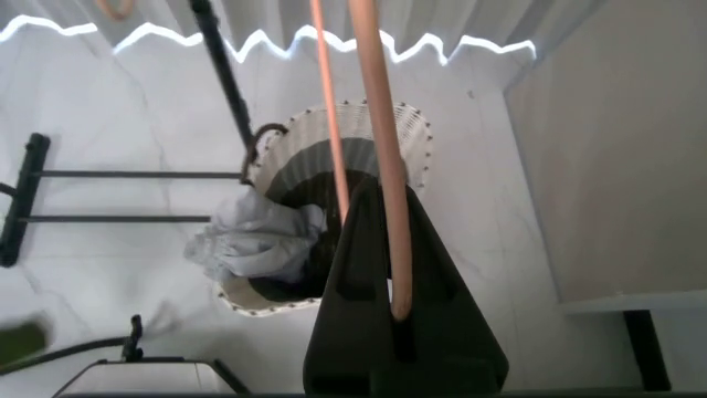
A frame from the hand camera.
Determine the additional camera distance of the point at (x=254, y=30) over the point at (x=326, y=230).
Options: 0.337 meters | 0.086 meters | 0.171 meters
0.171 meters
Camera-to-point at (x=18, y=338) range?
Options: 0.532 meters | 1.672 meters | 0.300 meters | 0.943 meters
0.943 meters
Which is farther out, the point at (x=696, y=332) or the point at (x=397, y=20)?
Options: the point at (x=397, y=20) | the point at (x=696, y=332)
the point at (x=397, y=20)
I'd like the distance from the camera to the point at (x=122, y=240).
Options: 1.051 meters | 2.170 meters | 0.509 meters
1.051 meters
